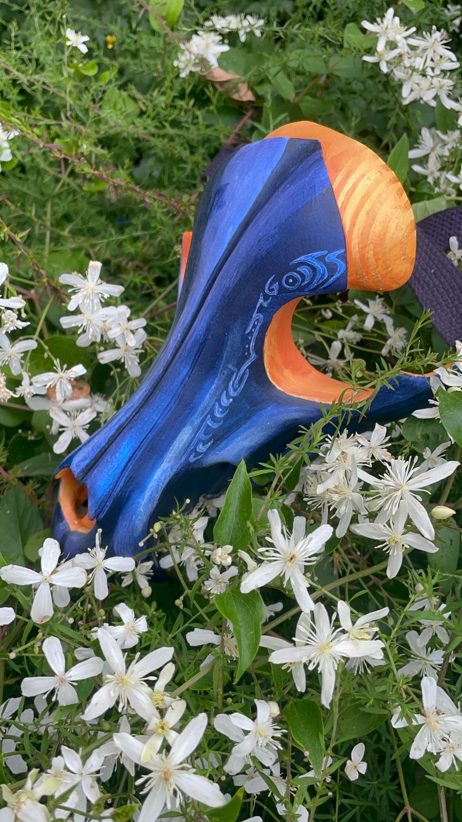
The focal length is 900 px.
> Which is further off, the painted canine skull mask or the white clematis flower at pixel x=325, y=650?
painted canine skull mask
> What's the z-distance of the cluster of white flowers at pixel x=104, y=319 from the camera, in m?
0.346
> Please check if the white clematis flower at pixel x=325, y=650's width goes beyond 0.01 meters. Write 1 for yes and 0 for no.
1
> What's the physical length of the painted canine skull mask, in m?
0.166
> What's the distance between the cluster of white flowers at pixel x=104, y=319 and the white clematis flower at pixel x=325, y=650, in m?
0.158
